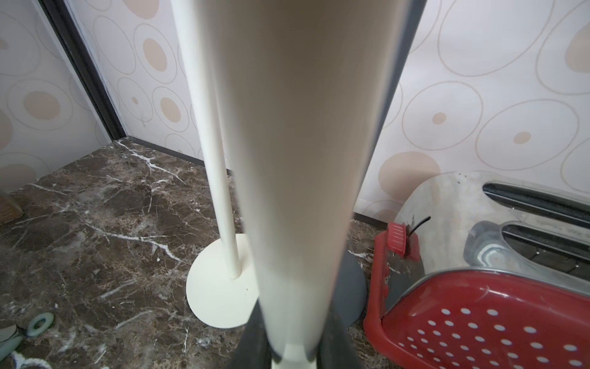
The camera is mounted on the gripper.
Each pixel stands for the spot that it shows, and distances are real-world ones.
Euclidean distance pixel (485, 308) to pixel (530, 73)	28 cm.
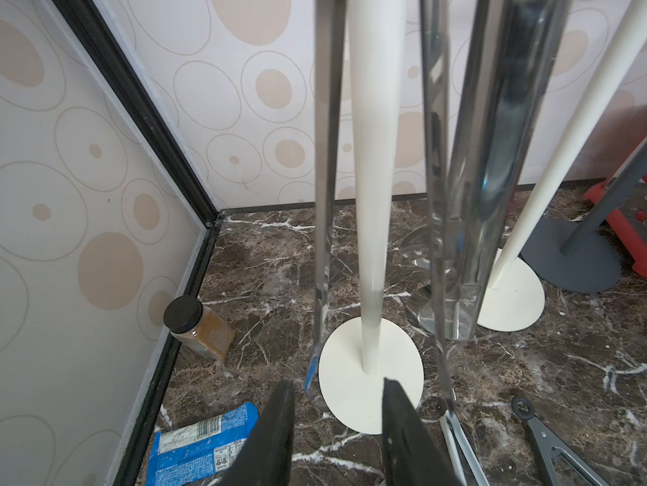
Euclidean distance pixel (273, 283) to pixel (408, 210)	29 cm.
